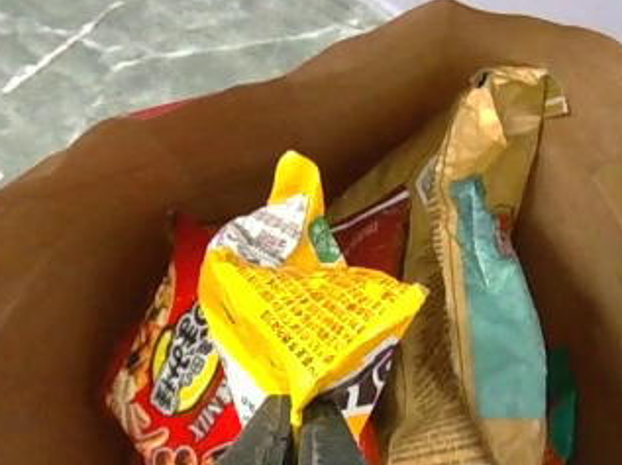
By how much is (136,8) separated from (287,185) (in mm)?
407

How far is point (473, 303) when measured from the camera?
0.249m

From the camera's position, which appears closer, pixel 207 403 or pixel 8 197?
pixel 8 197

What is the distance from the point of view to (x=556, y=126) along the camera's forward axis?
28.7 centimetres

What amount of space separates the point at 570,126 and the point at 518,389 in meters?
0.104

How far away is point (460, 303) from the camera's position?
250mm

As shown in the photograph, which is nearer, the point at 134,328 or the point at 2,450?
the point at 2,450

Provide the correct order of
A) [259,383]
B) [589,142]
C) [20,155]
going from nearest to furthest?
[259,383] → [589,142] → [20,155]

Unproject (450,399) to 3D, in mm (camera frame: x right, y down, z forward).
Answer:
(49, 59, 266)

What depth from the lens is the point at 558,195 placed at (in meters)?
0.299

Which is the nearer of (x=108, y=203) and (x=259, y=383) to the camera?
(x=259, y=383)

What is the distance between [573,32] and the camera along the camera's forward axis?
9.78 inches

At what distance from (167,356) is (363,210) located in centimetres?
11.5

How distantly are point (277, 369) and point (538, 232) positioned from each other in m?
0.202

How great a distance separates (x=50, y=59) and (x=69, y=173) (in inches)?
12.49

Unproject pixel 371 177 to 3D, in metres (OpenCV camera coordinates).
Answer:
(0.029, -0.026, 0.377)

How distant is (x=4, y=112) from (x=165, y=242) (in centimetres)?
22.1

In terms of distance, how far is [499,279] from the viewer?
0.825ft

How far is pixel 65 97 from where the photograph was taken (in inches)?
21.47

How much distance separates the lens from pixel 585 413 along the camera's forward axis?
32.5 centimetres

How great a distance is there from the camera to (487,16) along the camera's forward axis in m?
0.254

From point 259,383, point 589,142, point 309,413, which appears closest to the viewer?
point 309,413

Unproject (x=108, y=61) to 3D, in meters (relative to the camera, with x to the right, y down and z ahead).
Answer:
(-0.140, -0.117, 0.556)
